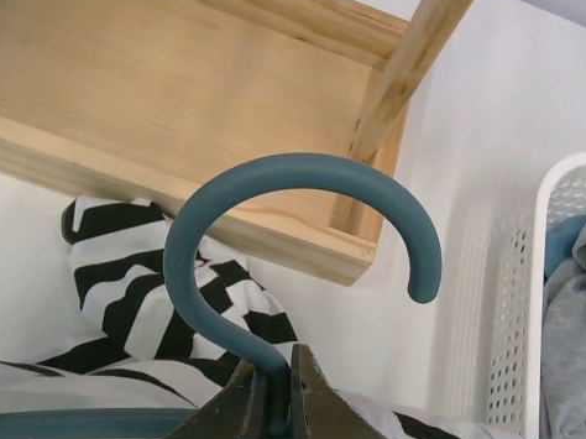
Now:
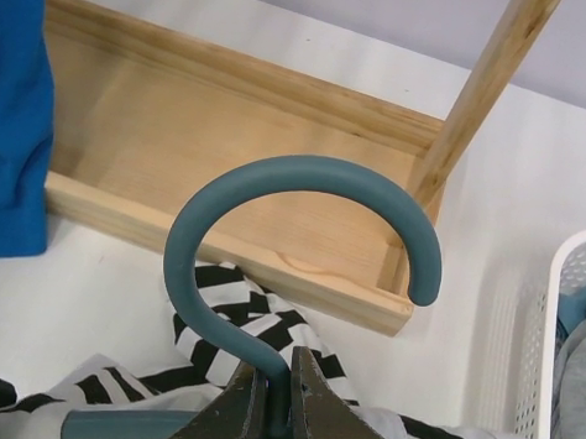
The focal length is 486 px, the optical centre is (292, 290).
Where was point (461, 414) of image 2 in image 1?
[430, 373]
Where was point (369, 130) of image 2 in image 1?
[316, 32]
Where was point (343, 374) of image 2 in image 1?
[294, 337]
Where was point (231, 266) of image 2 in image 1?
[146, 203]
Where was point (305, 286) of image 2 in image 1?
[242, 228]
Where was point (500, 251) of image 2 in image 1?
[469, 182]
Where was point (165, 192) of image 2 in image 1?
[56, 109]
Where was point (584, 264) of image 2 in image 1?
[566, 195]
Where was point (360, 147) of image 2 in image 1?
[305, 55]
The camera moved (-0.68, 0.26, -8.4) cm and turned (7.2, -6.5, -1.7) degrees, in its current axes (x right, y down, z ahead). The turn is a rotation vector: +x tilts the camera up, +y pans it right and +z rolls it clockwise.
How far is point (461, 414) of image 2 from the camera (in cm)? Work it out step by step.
Match in image 1: (430, 373)
Lens distortion: small
Without the rotation = (430, 373) rotated by (-7.2, 6.5, 1.7) degrees = (494, 448)
Disparity in y = 448 - 414 = 34 px
Pixels from centre = 448 - 290 = 158 px
Depth = (focal length * move down - pixels from centre * move ahead) / disparity = (486 * 0.26 - 158 * (-8.4)) / 34 = (126.36 - (-1327.2)) / 34 = 1453.56 / 34 = 42.8 cm
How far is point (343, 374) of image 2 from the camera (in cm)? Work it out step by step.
Match in image 1: (294, 337)
Lens distortion: small
Without the rotation = (294, 337) rotated by (-7.2, 6.5, 1.7) degrees = (348, 401)
Disparity in y = 401 - 374 = 27 px
Pixels from centre = 401 - 290 = 111 px
Depth = (focal length * move down - pixels from centre * move ahead) / disparity = (486 * 0.26 - 111 * (-8.4)) / 27 = (126.36 - (-932.4)) / 27 = 1058.76 / 27 = 39.2 cm
